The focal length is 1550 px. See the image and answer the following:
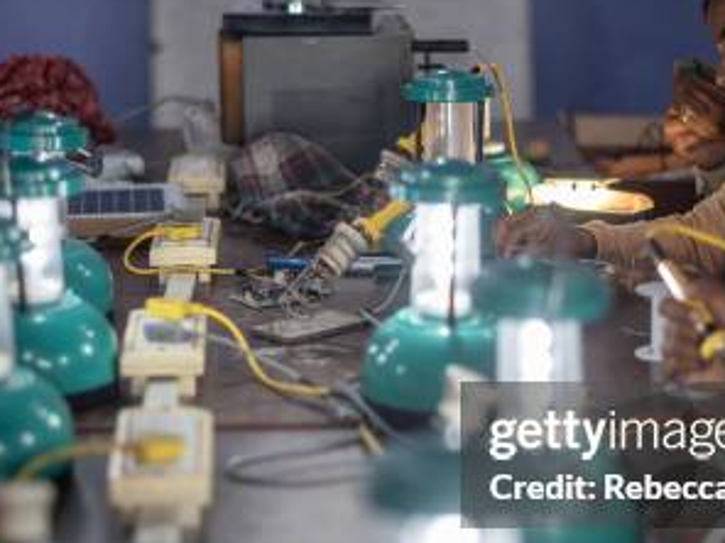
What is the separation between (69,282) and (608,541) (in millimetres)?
974

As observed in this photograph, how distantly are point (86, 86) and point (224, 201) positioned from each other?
2.52ft

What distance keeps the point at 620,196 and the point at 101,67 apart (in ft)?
7.71

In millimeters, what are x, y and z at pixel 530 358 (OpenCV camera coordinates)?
(157, 81, 1453)

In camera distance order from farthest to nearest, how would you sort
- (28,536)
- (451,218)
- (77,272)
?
1. (77,272)
2. (451,218)
3. (28,536)

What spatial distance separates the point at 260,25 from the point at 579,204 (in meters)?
0.88

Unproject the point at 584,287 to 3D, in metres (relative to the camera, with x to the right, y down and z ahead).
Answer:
(0.19, 0.01, 1.35)

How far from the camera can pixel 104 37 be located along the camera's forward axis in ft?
15.0

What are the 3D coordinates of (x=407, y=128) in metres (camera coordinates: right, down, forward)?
(0.09, -0.29, 3.16)

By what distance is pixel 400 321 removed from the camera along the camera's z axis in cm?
172

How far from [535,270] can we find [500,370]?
0.41 feet

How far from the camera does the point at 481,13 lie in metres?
4.56

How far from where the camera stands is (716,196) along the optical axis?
2.54 meters

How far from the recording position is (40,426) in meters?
1.47

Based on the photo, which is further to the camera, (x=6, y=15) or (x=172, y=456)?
(x=6, y=15)

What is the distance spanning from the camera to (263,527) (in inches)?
57.2

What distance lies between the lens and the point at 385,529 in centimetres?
142

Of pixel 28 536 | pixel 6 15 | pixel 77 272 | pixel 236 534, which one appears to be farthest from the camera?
pixel 6 15

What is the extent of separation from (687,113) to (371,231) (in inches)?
40.1

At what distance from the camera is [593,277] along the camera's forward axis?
140 centimetres

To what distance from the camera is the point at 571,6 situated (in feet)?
15.1

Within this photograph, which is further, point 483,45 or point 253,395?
point 483,45
